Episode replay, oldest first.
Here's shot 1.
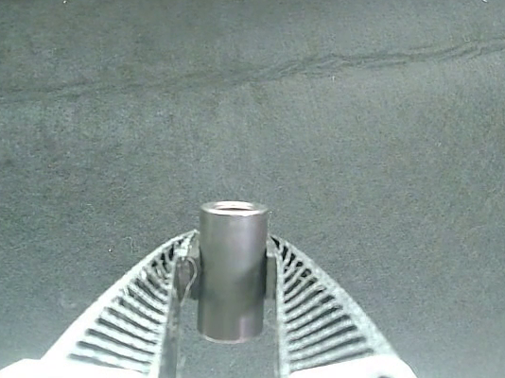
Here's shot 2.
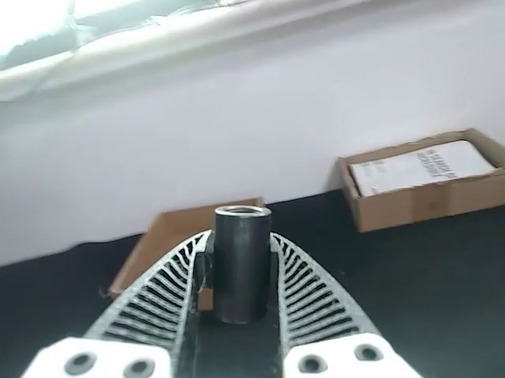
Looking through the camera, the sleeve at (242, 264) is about 4.8 in away.
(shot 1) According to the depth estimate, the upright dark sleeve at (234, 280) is 4.8 in from the camera.
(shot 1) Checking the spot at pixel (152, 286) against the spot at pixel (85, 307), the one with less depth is the spot at pixel (152, 286).
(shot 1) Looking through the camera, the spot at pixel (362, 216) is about 12.2 in away.
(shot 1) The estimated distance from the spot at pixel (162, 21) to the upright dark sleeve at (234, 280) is 11.0 in.
